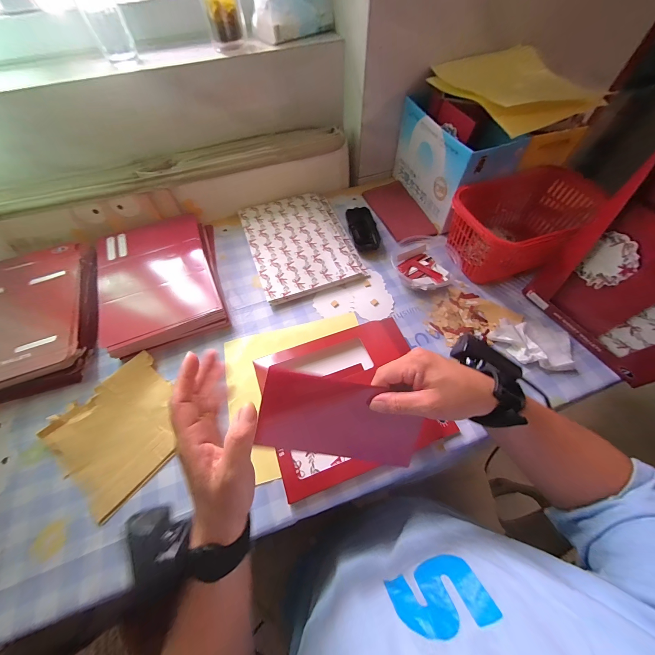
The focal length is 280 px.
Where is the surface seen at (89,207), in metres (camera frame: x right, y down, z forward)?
(-0.437, -0.221, 0.507)

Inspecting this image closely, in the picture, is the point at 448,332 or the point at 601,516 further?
the point at 448,332

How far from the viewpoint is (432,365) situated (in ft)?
0.871

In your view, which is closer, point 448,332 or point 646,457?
point 448,332

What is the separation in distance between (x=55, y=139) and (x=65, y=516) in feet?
1.979

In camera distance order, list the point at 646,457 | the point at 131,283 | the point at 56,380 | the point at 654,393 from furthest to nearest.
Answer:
the point at 654,393
the point at 646,457
the point at 131,283
the point at 56,380

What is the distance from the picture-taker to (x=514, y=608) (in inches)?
7.97

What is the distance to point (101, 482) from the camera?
34.5 centimetres

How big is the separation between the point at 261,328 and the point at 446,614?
0.387 meters

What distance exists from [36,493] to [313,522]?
1.363ft

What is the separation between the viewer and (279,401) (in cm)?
27.8

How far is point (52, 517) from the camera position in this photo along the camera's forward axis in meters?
0.329

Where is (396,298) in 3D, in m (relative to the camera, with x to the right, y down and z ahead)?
(0.120, -0.051, 0.483)

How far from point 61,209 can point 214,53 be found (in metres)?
0.393

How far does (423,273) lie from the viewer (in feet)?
1.587

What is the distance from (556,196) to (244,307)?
597 mm

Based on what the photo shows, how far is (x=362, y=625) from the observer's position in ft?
0.715

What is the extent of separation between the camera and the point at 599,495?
270mm

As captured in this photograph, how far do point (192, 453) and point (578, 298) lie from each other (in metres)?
0.531

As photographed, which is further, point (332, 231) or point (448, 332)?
point (332, 231)

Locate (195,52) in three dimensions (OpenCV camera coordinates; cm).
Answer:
(-23.7, -49.2, 49.4)

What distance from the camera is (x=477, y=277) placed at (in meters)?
0.484

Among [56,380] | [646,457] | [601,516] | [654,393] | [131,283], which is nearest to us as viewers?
[601,516]
